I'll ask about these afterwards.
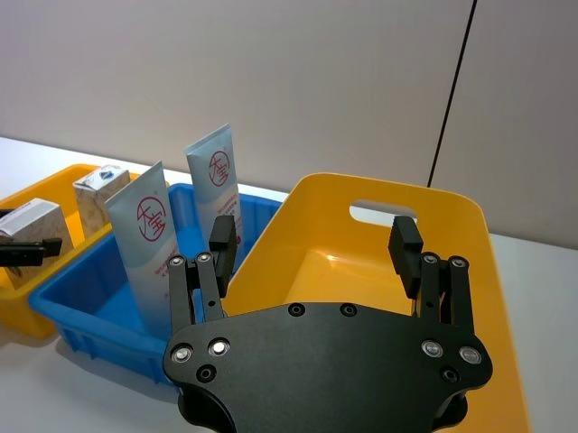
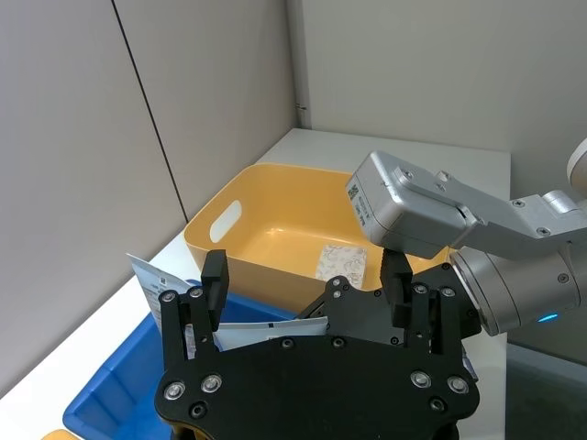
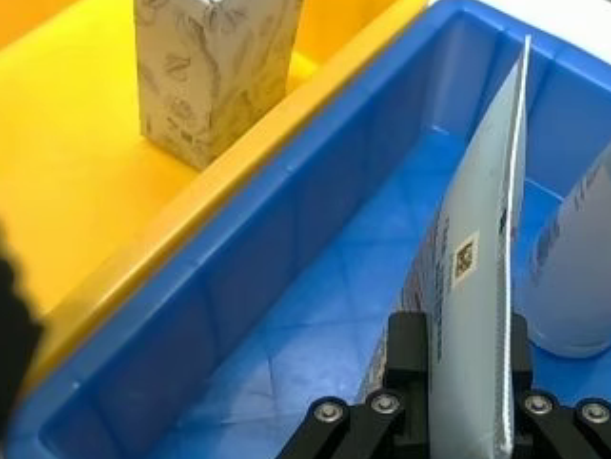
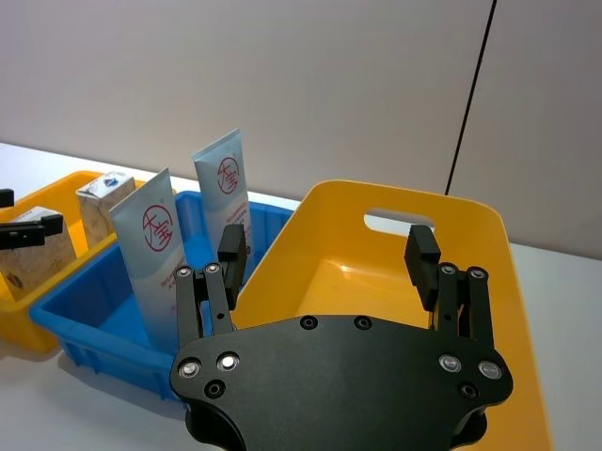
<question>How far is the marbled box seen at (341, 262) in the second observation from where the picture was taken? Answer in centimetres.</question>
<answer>48.7</answer>
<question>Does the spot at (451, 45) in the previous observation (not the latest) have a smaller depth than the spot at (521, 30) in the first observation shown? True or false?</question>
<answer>True</answer>
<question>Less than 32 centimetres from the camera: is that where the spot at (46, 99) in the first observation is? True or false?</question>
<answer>False</answer>
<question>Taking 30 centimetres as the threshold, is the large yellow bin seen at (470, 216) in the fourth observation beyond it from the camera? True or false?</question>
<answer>True</answer>
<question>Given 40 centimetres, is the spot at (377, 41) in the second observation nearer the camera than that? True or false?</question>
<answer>False</answer>
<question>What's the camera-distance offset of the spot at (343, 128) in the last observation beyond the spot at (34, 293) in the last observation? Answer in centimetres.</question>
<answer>16.1</answer>
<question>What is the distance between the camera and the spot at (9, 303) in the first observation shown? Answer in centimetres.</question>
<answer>34.7</answer>
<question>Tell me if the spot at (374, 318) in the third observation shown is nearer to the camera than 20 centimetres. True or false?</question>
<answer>False</answer>
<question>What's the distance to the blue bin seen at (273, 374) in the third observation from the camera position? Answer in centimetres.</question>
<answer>26.9</answer>
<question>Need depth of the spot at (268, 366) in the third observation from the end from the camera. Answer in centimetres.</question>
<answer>10.8</answer>
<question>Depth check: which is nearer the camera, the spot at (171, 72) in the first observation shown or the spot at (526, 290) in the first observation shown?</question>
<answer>spot at (526, 290) in the first observation shown</answer>
